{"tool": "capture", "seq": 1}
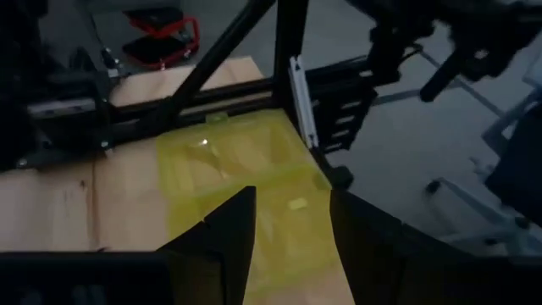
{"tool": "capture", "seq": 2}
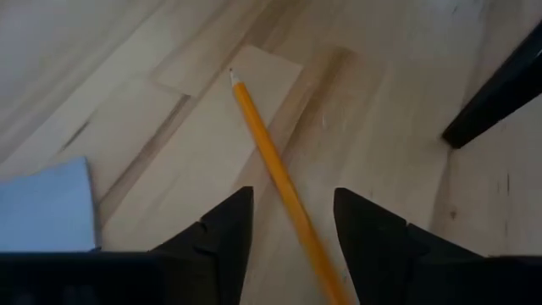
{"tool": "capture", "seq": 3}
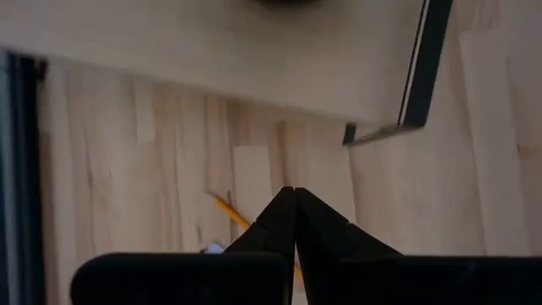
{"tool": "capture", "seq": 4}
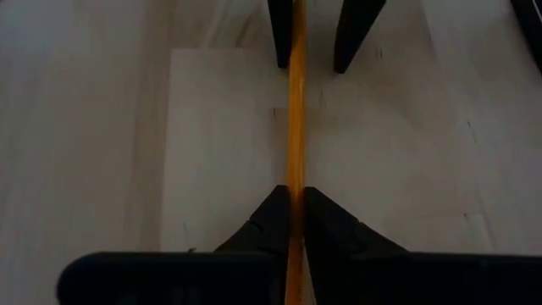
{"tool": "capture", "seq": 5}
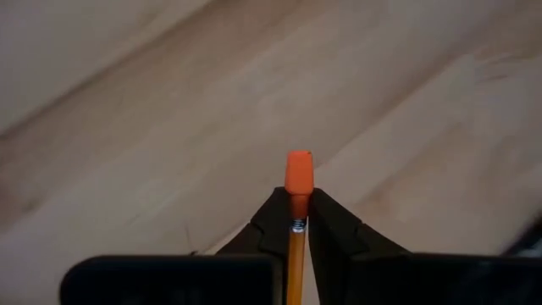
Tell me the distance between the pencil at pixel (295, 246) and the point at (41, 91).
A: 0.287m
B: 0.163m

B: 0.163m

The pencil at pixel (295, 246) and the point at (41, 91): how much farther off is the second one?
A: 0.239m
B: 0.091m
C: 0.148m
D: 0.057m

D: 0.057m

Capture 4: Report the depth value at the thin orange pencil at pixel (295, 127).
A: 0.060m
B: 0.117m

B: 0.117m

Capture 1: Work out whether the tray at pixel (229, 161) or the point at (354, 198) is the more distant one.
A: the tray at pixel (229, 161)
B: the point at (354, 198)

A: the tray at pixel (229, 161)

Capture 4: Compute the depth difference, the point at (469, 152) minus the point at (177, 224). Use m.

0.021m

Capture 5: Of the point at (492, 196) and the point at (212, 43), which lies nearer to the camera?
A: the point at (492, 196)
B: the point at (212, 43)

B: the point at (212, 43)

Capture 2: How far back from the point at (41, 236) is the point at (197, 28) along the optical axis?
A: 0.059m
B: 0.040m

A: 0.059m

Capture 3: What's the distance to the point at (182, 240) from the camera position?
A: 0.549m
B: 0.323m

B: 0.323m

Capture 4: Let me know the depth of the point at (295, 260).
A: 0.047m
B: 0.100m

B: 0.100m

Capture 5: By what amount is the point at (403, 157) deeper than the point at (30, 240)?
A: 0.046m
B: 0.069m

B: 0.069m

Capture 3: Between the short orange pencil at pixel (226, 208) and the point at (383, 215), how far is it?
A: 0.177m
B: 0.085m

A: 0.177m

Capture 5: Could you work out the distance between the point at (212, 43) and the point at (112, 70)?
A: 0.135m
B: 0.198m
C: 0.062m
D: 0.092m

C: 0.062m

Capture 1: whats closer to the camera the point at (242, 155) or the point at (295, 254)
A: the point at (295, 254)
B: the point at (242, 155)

A: the point at (295, 254)

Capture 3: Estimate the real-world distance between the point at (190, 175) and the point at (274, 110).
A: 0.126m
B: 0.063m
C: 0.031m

A: 0.126m

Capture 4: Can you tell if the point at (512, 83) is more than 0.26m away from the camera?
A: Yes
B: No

B: No

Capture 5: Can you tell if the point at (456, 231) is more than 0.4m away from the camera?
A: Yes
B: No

B: No

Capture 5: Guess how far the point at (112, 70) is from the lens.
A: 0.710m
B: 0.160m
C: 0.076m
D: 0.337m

B: 0.160m

